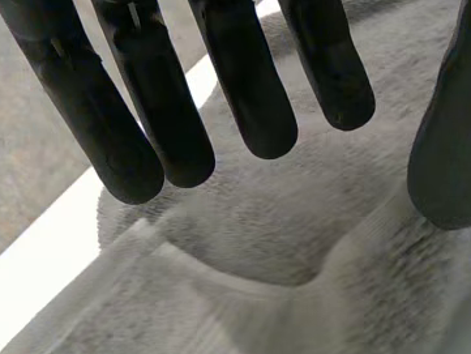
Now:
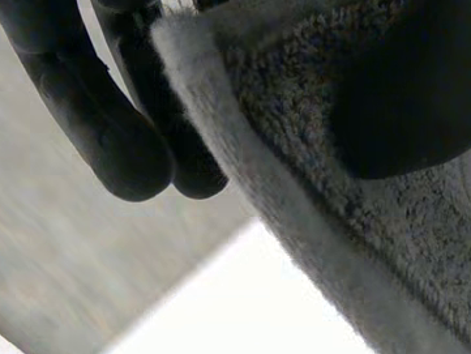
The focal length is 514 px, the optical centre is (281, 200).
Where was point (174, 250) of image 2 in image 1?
out of view
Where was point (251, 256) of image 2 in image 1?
[80, 195]
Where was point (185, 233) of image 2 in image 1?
[11, 177]
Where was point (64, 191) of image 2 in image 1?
out of view
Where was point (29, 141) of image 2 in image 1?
out of view
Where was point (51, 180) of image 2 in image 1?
out of view
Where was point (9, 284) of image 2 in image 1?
out of view
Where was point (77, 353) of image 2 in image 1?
out of view
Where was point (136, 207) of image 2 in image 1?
out of view
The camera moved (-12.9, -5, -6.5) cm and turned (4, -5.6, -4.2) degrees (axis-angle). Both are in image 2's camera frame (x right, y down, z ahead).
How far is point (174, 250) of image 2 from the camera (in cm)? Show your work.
In image 1: out of view, so can't triangulate
Estimated depth ≈ 70.1 cm
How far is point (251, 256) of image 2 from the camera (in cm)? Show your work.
In image 1: (80, 195)
Lens distortion: small
Corrected for the turn = (80, 195) rotated by (-4, 5.6, 4.2) degrees = (135, 218)
Disparity in x = 135 - 251 = -116 px
Pixels from centre = 135 - 281 = -146 px
Depth = (focal length · move right - pixels from centre · move ahead) / disparity = (514 · (-12.9) - (-146) · (-6.5)) / (-116) = (-6630.6 - 949) / (-116) = -7579.6 / (-116) = 65.3 cm
